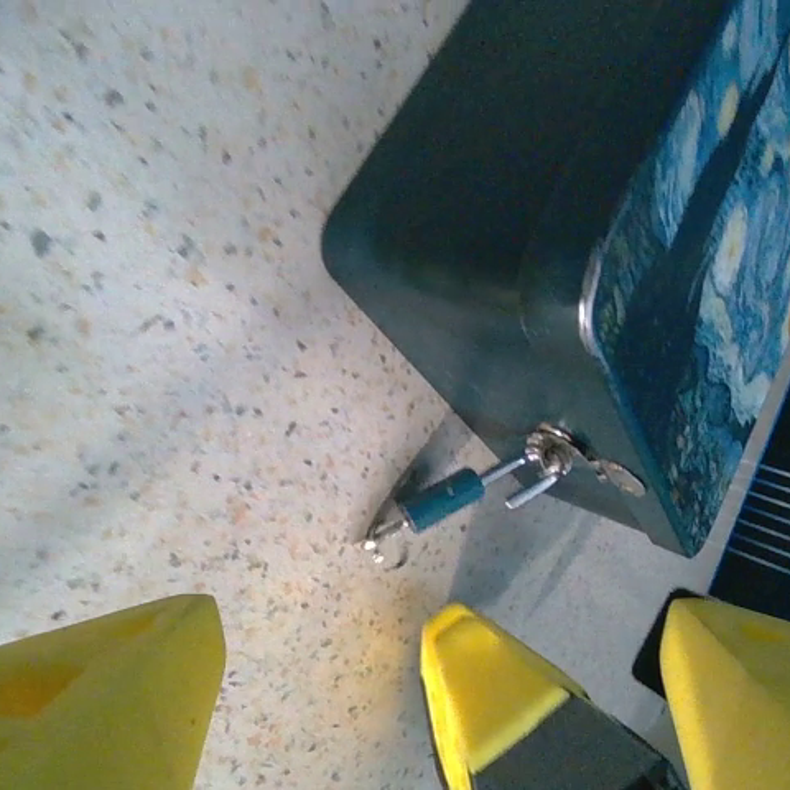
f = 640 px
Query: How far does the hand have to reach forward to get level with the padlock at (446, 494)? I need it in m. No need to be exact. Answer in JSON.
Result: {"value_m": 0.09}
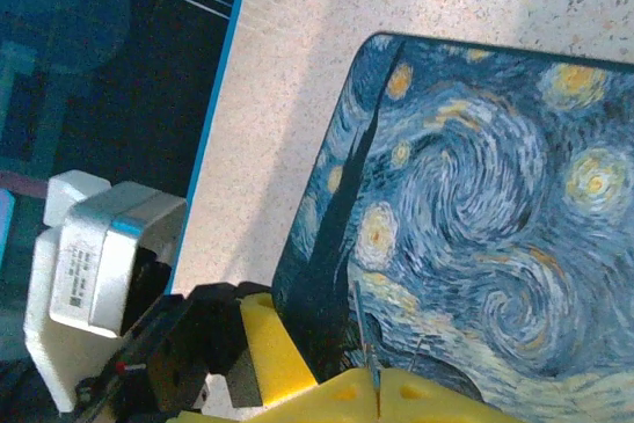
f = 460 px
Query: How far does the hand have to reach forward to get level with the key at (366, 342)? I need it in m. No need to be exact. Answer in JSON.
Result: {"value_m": 0.05}
